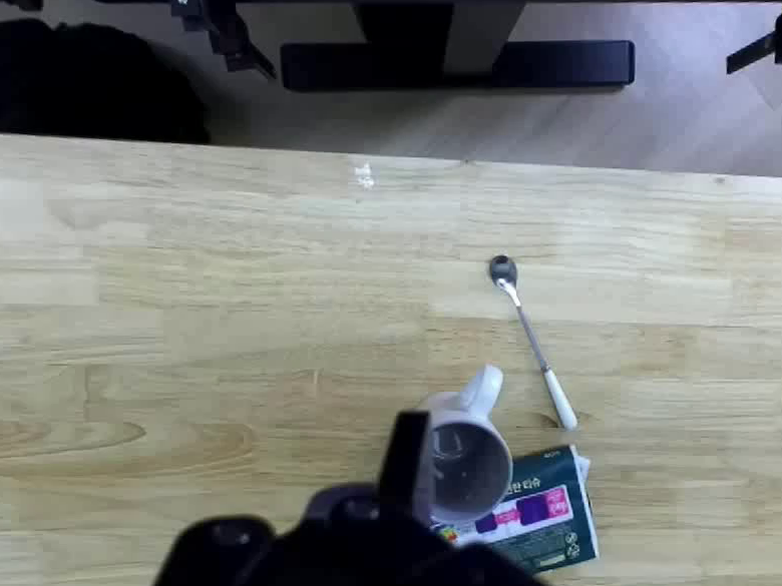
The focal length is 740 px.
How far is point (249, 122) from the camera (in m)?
1.300
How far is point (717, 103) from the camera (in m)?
1.383
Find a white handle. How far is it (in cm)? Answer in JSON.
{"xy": [552, 380], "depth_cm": 68.0}
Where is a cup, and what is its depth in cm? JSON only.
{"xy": [472, 463], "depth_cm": 65.2}
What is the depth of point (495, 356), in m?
0.675
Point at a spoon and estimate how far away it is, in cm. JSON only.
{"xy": [503, 272], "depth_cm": 65.4}
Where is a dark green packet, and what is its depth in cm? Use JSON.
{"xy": [538, 528], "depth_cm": 67.8}
